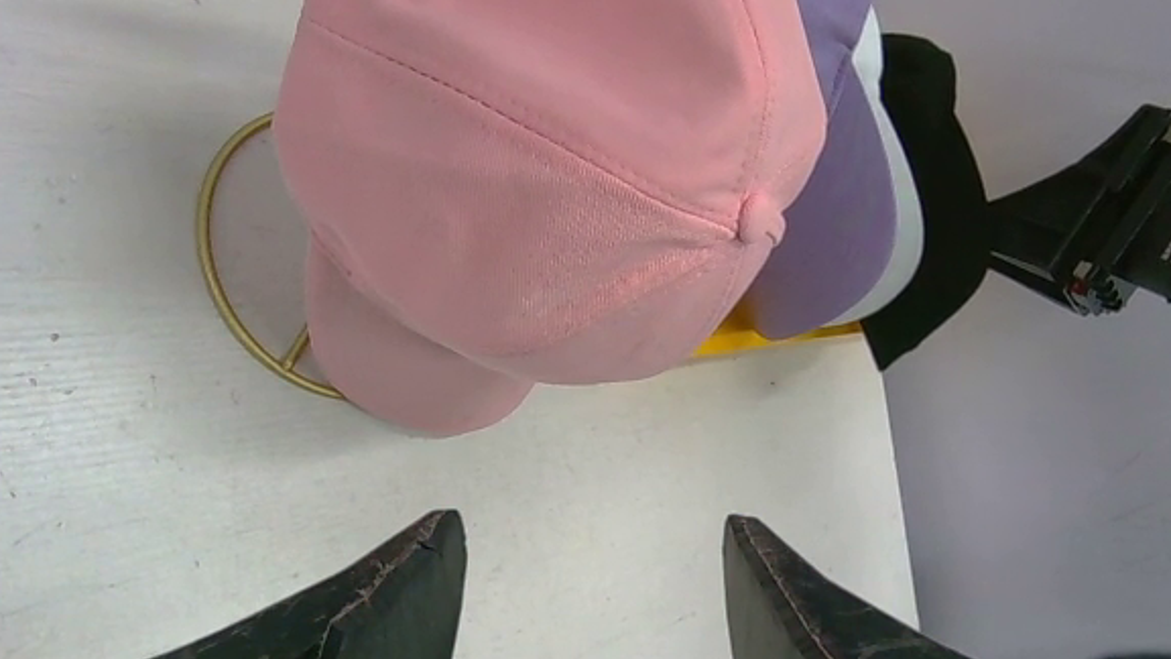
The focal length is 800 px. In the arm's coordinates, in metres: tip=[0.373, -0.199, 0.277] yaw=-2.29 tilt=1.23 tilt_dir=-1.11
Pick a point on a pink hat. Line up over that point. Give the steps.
Pink hat: at (547, 149)
Going straight down, the gripper lands at: (155, 555)
Error right in the picture ≈ 0.021 m
Error up in the picture ≈ 0.102 m
Picture right, in the arm's axes = (cos(yaw), sin(yaw)) = (cos(-2.29), sin(-2.29)) = (-0.659, -0.752)
Picture up, in the arm's axes = (-sin(yaw), cos(yaw)) = (0.752, -0.659)
Move = error right × picture right + error up × picture up = 0.021 × (-0.659, -0.752) + 0.102 × (0.752, -0.659) = (0.063, -0.083) m
Target = tip + move = (0.373, -0.199) + (0.063, -0.083) = (0.436, -0.282) m
Distance to move = √(0.063² + (-0.083)²) = 0.104 m
Already lined up (within 0.02 m)? 0.104 ≥ 0.02, so no
